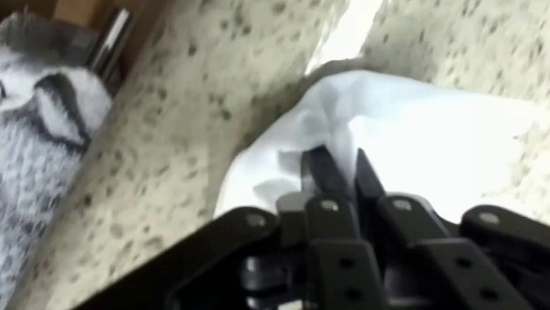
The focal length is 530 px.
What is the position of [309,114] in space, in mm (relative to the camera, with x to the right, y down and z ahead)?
(11, -13, 163)

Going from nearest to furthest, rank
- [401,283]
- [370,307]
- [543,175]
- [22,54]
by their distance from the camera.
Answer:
[370,307] < [401,283] < [22,54] < [543,175]

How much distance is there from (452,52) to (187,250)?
131mm

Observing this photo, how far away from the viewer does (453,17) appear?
7.41 inches

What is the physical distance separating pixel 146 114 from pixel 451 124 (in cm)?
9.7

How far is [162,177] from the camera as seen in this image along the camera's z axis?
0.161 meters

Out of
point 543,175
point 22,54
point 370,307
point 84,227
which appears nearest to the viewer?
point 370,307

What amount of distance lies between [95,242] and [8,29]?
18.4 centimetres

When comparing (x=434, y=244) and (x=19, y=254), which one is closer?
(x=434, y=244)

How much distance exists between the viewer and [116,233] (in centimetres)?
16.1

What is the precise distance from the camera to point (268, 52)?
0.160 meters

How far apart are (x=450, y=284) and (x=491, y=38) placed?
5.26 inches

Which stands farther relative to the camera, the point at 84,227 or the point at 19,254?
the point at 19,254

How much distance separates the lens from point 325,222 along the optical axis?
0.124m

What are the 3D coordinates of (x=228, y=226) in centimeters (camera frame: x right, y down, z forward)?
(-1.1, 1.6, 11.9)

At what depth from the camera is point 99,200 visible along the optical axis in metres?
0.157

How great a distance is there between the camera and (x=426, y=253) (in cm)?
10.7

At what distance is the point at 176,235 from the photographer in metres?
0.171

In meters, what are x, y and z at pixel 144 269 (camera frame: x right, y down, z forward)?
(-0.026, 0.023, 0.104)

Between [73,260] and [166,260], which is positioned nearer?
[166,260]

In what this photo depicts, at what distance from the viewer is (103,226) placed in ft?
0.522

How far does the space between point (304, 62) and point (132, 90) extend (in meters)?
0.054

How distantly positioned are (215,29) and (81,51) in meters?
0.173
